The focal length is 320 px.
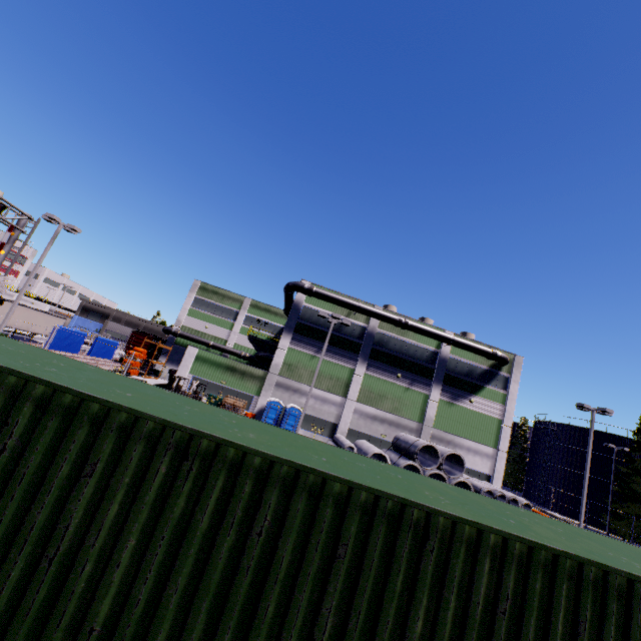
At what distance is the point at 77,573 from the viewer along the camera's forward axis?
252cm

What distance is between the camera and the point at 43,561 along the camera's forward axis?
251 centimetres

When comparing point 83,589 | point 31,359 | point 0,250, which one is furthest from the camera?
point 0,250

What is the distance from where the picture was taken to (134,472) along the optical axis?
273 centimetres

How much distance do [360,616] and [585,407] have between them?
29332mm

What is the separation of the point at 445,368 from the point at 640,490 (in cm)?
2734

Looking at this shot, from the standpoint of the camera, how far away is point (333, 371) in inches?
1252

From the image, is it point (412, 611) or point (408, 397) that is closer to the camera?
point (412, 611)

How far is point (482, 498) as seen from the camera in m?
4.68

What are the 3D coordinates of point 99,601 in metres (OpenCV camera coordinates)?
(-1.72, 2.19, 2.50)

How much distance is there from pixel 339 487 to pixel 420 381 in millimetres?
31689

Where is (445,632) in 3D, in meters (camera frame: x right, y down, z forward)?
(1.05, 2.63, 2.70)

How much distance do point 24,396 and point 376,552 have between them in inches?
130

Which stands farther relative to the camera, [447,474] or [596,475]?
[596,475]

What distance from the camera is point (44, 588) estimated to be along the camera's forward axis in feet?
8.18

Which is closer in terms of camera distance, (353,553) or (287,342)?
(353,553)

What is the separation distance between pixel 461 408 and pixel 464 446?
11.9ft

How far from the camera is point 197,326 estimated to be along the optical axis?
46.9 m

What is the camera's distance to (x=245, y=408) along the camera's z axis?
1192 inches

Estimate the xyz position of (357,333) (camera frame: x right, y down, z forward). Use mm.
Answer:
(3764, 1289, 33000)

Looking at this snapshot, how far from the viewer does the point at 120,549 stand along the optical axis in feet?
8.47

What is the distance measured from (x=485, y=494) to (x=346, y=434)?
40.3 feet

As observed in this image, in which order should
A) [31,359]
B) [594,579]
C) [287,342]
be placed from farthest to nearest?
1. [287,342]
2. [31,359]
3. [594,579]
